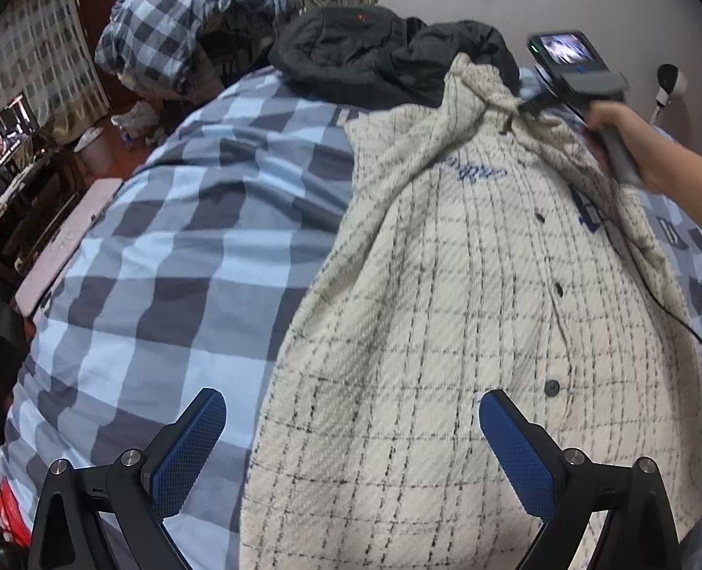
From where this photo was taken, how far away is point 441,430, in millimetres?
193 mm
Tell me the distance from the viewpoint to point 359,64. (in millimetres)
472 mm
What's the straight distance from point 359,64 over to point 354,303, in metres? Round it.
0.50 m
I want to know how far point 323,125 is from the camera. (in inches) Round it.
17 in
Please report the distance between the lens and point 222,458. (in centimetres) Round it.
19 cm
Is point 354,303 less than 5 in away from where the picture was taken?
No
